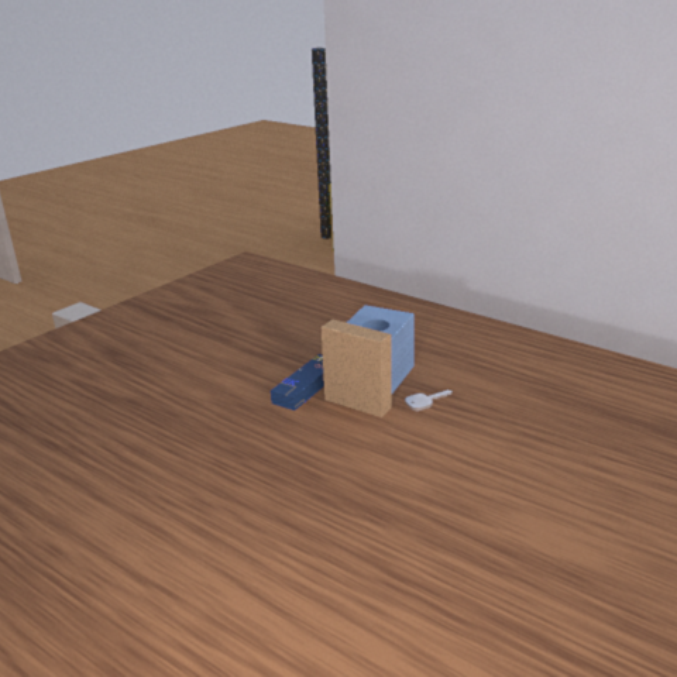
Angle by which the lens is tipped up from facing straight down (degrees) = 63
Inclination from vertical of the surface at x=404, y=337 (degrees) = 1
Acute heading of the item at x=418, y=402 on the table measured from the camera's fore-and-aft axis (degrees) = 65
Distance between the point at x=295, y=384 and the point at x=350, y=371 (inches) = 3
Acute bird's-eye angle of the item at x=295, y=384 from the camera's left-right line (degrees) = 58
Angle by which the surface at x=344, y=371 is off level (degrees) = 90
